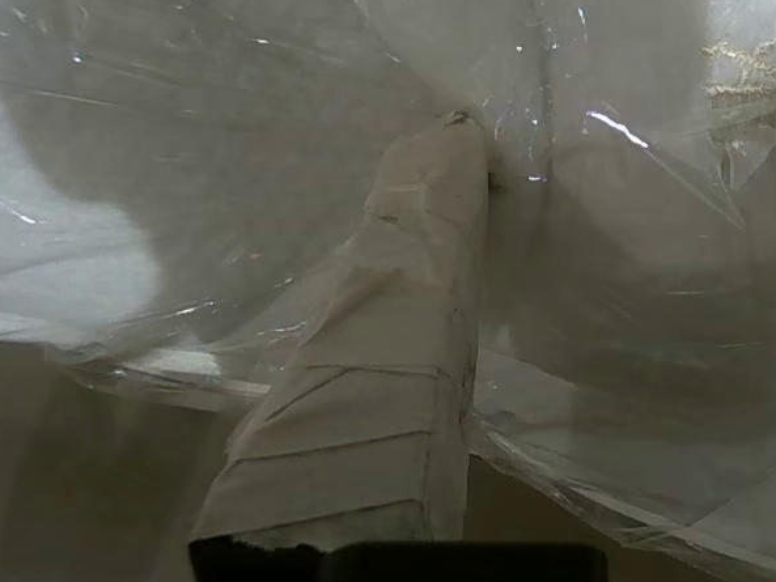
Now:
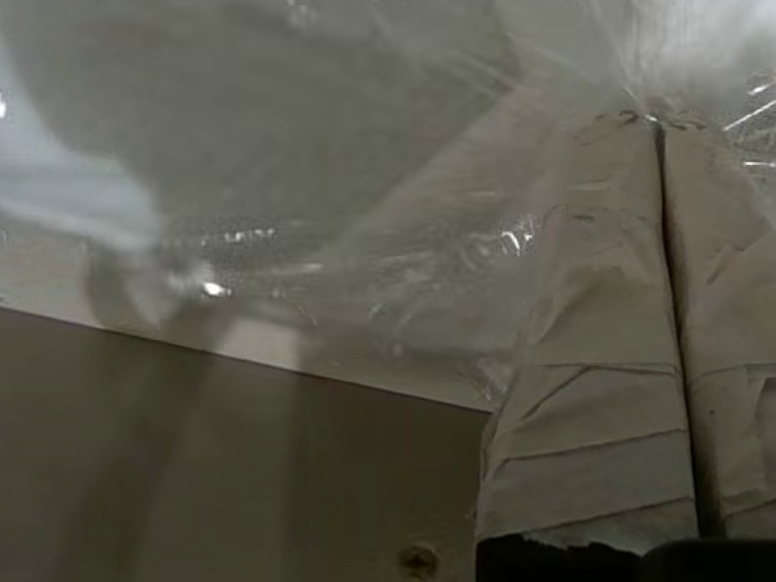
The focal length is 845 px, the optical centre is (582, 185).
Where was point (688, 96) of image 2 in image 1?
out of view
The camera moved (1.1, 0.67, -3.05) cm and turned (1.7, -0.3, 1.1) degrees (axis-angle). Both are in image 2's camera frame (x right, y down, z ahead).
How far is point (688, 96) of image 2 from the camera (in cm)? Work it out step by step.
In image 1: out of view, so can't triangulate
Estimated depth ≈ 16.0 cm
